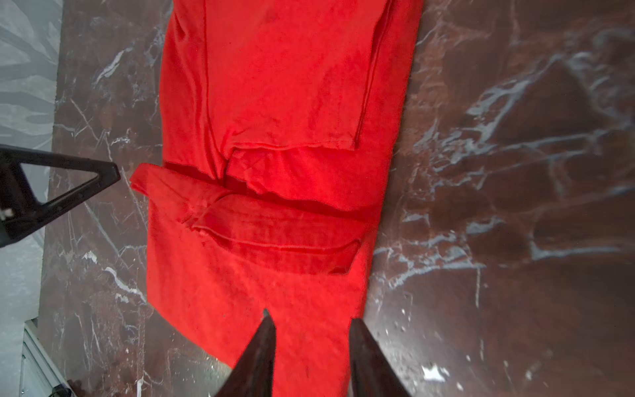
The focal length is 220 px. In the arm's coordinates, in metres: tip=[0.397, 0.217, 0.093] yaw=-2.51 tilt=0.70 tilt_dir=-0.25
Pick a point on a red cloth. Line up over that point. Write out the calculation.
Red cloth: at (285, 76)
Where the gripper would land: (354, 281)
Gap right in the picture: about -0.056 m
Gap up in the picture: about 0.152 m
Picture right, in the arm's axes = (cos(yaw), sin(yaw)) = (cos(-2.51), sin(-2.51)) = (-0.807, -0.590)
Picture up, in the arm's axes = (-sin(yaw), cos(yaw)) = (0.590, -0.807)
Move = gap right * picture right + gap up * picture up = -0.056 * (-0.807, -0.590) + 0.152 * (0.590, -0.807) = (0.135, -0.090) m
Goal = tip + move = (0.397, 0.217) + (0.135, -0.090) = (0.532, 0.127) m
Length of the move = sqrt(0.135^2 + (-0.090)^2) = 0.162 m
Lined up to begin with (within 0.02 m)? 0.162 >= 0.02, so no
